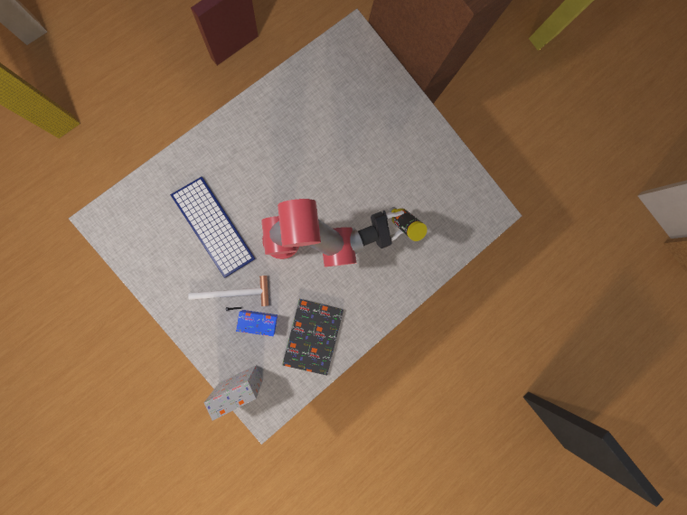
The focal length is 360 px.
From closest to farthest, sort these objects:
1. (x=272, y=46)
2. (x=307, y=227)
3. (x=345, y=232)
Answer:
(x=307, y=227) → (x=345, y=232) → (x=272, y=46)

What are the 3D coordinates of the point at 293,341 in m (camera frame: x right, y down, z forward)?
(-0.185, 0.309, 1.314)

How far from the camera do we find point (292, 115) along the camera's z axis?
1384 millimetres

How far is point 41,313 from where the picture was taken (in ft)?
6.210

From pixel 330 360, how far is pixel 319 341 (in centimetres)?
8.4

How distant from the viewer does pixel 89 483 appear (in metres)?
1.872

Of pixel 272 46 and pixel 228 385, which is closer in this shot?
pixel 228 385

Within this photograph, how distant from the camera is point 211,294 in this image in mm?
1284

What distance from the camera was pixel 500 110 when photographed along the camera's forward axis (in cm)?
227.8

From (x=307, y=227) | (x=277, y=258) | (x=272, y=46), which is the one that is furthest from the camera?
(x=272, y=46)

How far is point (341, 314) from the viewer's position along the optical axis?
1.341 meters

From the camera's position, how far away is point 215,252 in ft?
4.274

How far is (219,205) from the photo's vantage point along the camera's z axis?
131.7 centimetres

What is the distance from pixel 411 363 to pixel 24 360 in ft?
6.827

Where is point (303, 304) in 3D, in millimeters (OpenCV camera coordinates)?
(-150, 175, 1326)

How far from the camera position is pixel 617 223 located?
233.0 centimetres

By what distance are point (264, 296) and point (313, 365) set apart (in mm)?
308

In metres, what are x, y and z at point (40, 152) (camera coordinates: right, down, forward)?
(-1.634, -0.565, 1.940)

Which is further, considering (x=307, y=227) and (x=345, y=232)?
(x=345, y=232)

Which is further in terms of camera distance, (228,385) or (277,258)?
(277,258)

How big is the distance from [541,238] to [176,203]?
6.784ft

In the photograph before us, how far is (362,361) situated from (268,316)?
99.0 cm

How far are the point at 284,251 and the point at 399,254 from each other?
475 millimetres
